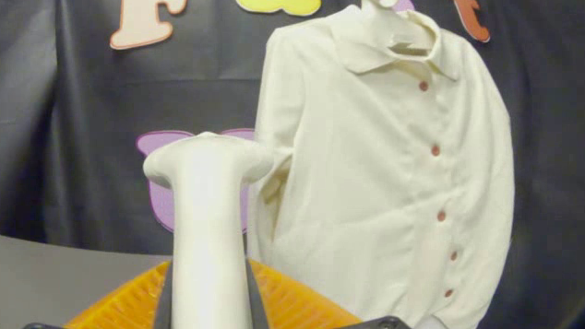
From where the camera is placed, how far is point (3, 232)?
1.281 ft

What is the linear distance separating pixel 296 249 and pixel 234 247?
21.1 cm

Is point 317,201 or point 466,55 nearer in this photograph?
point 317,201

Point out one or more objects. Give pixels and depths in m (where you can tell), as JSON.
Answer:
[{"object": "white garment steamer", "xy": [208, 254], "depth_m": 0.122}, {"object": "hanger", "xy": [388, 17]}, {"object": "cream button-up shirt", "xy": [391, 181], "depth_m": 0.367}]

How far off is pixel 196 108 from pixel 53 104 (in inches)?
14.16

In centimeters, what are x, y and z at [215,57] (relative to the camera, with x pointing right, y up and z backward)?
(-18.0, 30.2, -68.1)

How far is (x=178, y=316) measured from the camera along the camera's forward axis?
9.7cm

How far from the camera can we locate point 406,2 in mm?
836

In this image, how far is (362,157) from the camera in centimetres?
36.0

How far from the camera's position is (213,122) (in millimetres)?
682

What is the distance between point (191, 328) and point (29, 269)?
1.259ft

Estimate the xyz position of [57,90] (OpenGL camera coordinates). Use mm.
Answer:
(-555, 198, -544)

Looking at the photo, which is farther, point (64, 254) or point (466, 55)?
point (466, 55)

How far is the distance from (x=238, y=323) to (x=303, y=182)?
24.6 cm

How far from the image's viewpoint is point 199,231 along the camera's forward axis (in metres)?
0.130

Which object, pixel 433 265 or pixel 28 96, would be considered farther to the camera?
pixel 28 96

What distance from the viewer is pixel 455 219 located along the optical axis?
392 millimetres

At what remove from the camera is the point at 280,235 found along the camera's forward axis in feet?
1.088
